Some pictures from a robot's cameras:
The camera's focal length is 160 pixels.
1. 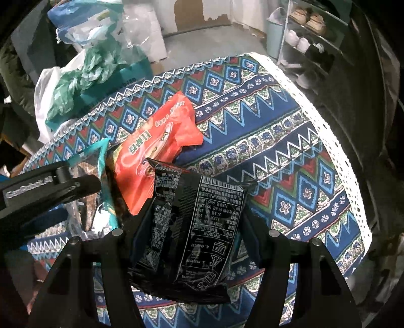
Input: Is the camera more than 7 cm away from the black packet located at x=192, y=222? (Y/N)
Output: Y.
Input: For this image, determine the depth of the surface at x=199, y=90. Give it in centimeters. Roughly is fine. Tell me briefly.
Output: Roughly 22 cm from the viewpoint.
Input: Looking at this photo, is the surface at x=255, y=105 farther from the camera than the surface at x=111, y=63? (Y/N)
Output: N.
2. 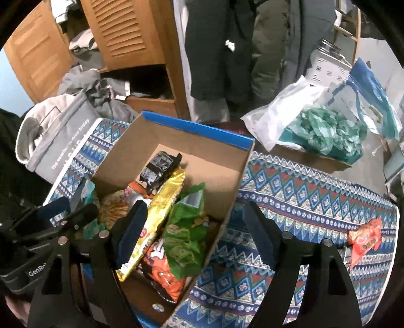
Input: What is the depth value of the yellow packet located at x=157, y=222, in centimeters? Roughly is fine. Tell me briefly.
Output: The yellow packet located at x=157, y=222 sits about 22 cm away.
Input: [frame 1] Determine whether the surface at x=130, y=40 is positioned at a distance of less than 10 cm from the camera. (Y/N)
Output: N.
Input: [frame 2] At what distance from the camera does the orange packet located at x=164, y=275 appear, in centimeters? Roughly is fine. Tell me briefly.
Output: The orange packet located at x=164, y=275 sits about 18 cm away.
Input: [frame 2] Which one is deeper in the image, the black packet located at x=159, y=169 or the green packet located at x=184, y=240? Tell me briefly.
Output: The black packet sits farther back.
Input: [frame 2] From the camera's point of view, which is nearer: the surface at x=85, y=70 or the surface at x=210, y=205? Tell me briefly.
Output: It's the surface at x=210, y=205.
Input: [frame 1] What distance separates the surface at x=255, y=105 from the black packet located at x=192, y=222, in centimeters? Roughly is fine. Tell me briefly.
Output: 17 cm or so.
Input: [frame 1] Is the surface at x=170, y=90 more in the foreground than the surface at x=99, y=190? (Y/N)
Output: N.
